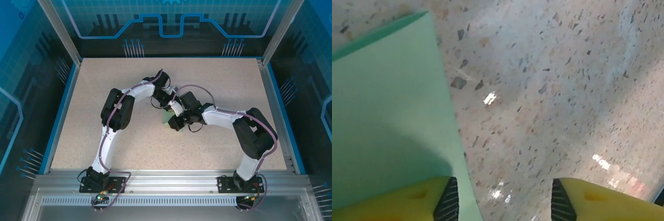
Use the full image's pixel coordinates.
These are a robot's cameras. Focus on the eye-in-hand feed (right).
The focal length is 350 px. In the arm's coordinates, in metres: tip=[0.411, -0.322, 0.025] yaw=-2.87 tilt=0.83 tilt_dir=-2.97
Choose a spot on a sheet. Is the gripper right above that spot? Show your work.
Sheet: at (332, 136)
Where the gripper would land: (470, 165)
Gap right in the image ≈ -0.033 m
Gap up in the image ≈ 0.034 m
Image right, in the arm's axes = (cos(yaw), sin(yaw)) = (cos(-2.87), sin(-2.87)) = (-0.963, -0.268)
Image up, in the arm's axes = (-sin(yaw), cos(yaw)) = (0.268, -0.963)
Move = gap right · image right + gap up · image up = -0.033 · (-0.963, -0.268) + 0.034 · (0.268, -0.963) = (0.041, -0.024) m
New position = tip + move = (0.411, -0.322) + (0.041, -0.024) = (0.452, -0.346) m
Distance to move = √(0.041² + (-0.024)²) = 0.048 m
Lined up (within 0.02 m)? 0.048 ≥ 0.02, so no
